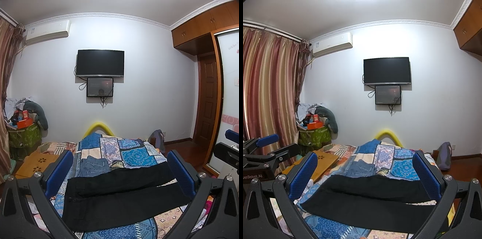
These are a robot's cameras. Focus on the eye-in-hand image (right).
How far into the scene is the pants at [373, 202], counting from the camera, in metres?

0.403 metres

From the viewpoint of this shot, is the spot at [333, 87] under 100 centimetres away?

no

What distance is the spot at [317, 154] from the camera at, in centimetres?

109.2 centimetres

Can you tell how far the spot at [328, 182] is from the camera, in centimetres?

56.7 centimetres

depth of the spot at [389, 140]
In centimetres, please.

179.1 centimetres

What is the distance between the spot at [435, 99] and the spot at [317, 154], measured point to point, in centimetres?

179.1 centimetres

